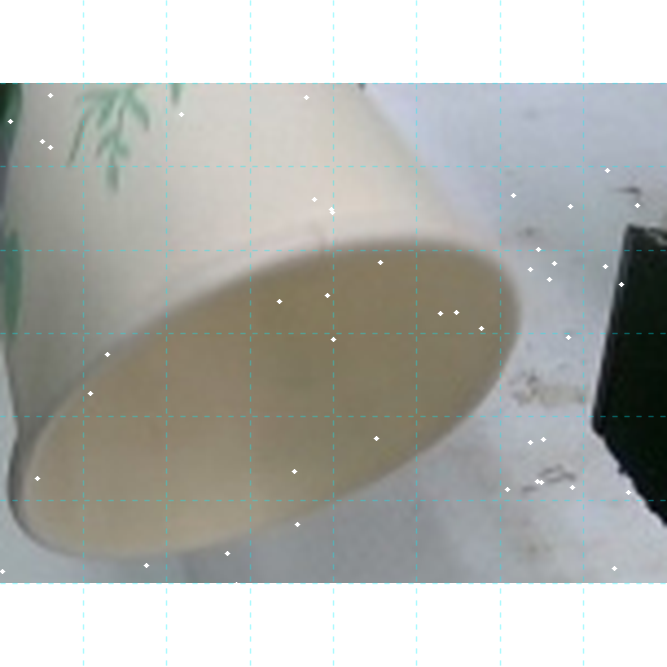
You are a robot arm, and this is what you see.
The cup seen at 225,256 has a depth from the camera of 9.6 cm.
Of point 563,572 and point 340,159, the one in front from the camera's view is point 340,159.
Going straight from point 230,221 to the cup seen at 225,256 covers 0.4 cm.
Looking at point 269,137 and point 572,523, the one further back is point 572,523.
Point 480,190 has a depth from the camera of 36.0 cm.
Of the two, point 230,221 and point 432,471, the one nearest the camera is point 230,221.
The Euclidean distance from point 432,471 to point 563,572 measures 4.1 cm.
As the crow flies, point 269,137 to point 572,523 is 17.2 cm.
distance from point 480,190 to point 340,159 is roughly 26.0 cm
